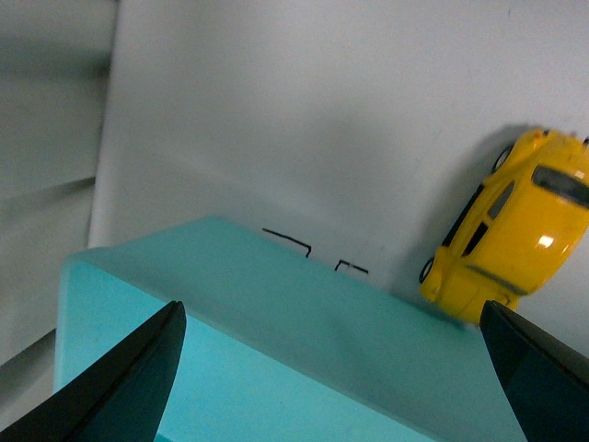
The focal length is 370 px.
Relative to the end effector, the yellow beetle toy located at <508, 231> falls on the right.
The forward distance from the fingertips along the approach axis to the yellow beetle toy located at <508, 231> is 0.050 m.
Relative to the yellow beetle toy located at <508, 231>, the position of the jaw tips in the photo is lower.
